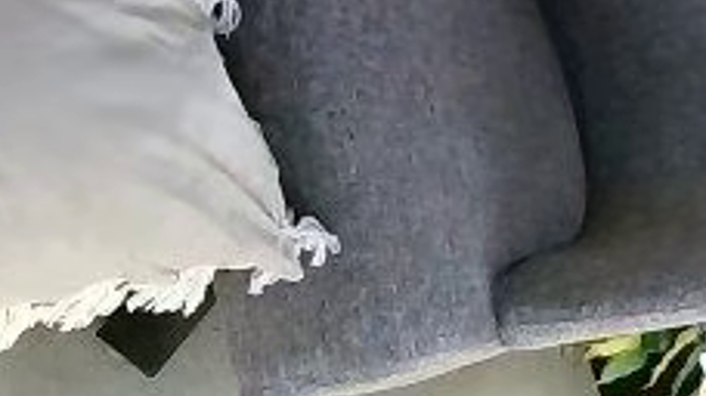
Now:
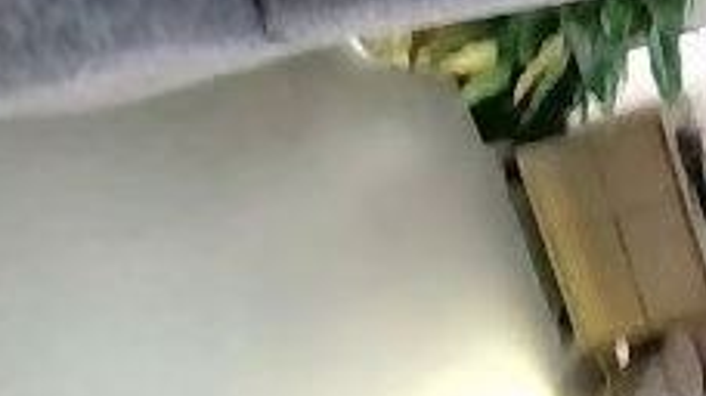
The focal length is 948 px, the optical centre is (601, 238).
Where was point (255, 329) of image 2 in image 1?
out of view
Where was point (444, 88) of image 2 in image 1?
[578, 366]
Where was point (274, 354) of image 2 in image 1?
out of view
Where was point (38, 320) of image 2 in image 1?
out of view
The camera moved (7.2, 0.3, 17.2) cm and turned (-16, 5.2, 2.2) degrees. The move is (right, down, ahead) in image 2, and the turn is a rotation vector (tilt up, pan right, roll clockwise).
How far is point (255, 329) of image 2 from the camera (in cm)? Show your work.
In image 1: out of view, so can't triangulate
Depth by eye ≈ 119.7 cm
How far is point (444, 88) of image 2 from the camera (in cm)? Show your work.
In image 1: (578, 366)
Lens distortion: small
Without the rotation = (578, 366) rotated by (16, -5.2, -2.2) degrees = (491, 102)
Shift in x = 491 - 444 = 47 px
Pixels from centre = 491 - 601 = -110 px
Depth = (focal length · move right - pixels from centre · move ahead) / shift = (948 · 7.2 - (-110) · 17.2) / 47 = (6825.6 - (-1892)) / 47 = 8717.6 / 47 = 185.5 cm
